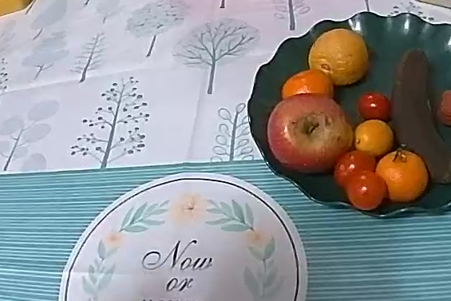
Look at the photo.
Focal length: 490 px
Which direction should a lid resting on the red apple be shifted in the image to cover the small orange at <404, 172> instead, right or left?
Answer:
right
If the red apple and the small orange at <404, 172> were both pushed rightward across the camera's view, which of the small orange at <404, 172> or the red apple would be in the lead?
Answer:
the small orange
